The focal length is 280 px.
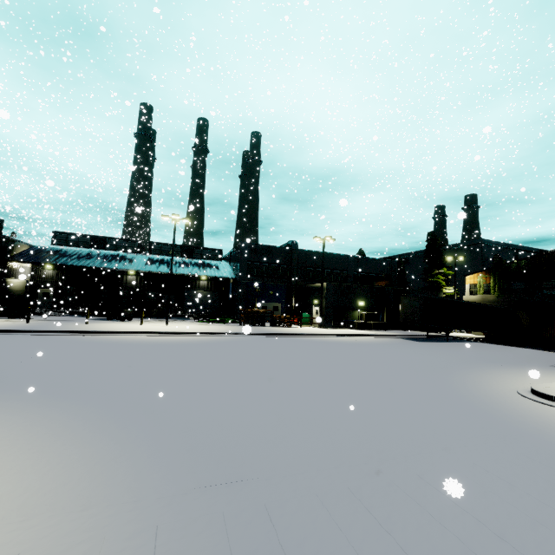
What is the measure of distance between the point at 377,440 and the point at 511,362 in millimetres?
15826

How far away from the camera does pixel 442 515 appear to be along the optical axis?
13.0 feet

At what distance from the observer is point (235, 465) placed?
4.88m

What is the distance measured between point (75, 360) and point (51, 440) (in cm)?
757

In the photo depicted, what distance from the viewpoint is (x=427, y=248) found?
40562 millimetres

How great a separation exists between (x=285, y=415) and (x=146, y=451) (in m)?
3.30

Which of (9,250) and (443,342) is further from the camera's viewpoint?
(9,250)

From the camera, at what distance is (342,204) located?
20.1 feet

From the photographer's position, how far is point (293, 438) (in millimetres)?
5957

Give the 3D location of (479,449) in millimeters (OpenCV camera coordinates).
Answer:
(4294, 3666, 5910)

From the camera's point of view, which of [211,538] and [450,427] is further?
[450,427]

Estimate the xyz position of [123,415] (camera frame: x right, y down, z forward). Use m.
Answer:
(-3.69, 3.32, 6.65)

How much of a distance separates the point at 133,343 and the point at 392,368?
1434cm

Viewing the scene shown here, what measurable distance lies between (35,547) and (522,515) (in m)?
6.37

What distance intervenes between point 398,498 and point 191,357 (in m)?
11.0

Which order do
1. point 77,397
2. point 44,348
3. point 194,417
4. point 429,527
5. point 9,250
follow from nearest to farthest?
point 429,527, point 194,417, point 77,397, point 44,348, point 9,250

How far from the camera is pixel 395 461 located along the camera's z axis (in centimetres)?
527

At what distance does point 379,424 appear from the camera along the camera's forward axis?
690 centimetres

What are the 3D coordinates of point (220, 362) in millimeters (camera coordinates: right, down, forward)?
(-2624, 3906, 12820)

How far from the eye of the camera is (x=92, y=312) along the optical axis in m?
31.7

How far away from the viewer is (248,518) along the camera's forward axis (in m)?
3.70

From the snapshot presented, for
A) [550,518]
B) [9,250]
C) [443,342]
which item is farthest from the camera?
[9,250]

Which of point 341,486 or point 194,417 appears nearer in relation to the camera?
point 341,486
